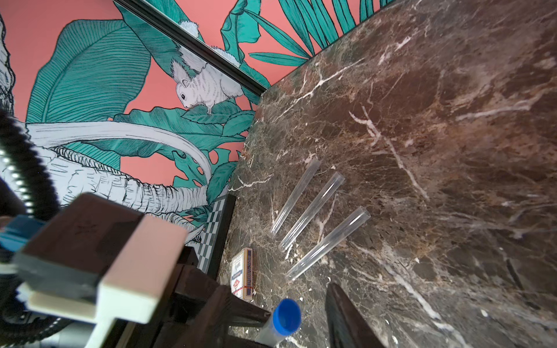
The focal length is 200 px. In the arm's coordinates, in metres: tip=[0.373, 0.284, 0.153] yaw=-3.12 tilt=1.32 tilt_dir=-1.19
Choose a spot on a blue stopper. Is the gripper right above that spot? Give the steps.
Blue stopper: pixel (287, 314)
Where the gripper would land: (413, 313)
Offset right in the picture ≈ -0.002 m
Offset up in the picture ≈ -0.009 m
Picture right, in the arm's axes = (cos(yaw), sin(yaw)) = (cos(-3.12), sin(-3.12)) = (-1.000, -0.022)
Picture up, in the arm's axes = (-sin(yaw), cos(yaw)) = (0.022, -1.000)
Move = offset right × picture right + offset up × picture up = -0.002 × (-1.000, -0.022) + (-0.009) × (0.022, -1.000) = (0.002, 0.009) m
New position = tip + move = (0.373, 0.284) + (0.002, 0.009) = (0.375, 0.293) m
Distance to move = √(0.002² + 0.009²) = 0.009 m
Lined up (within 0.02 m)? 0.009 < 0.02, so yes
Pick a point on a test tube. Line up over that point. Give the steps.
Test tube: pixel (360, 215)
Where the gripper would land: (413, 313)
Offset right in the picture ≈ -0.015 m
Offset up in the picture ≈ 0.085 m
Picture right, in the arm's axes = (cos(yaw), sin(yaw)) = (cos(-3.12), sin(-3.12)) = (-1.000, -0.022)
Picture up, in the arm's axes = (-sin(yaw), cos(yaw)) = (0.022, -1.000)
Move = offset right × picture right + offset up × picture up = -0.015 × (-1.000, -0.022) + 0.085 × (0.022, -1.000) = (0.017, -0.085) m
New position = tip + move = (0.373, 0.284) + (0.017, -0.085) = (0.390, 0.199) m
Distance to move = √(0.017² + (-0.085)²) = 0.087 m
Lined up already (within 0.02 m)? 0.087 ≥ 0.02, so no
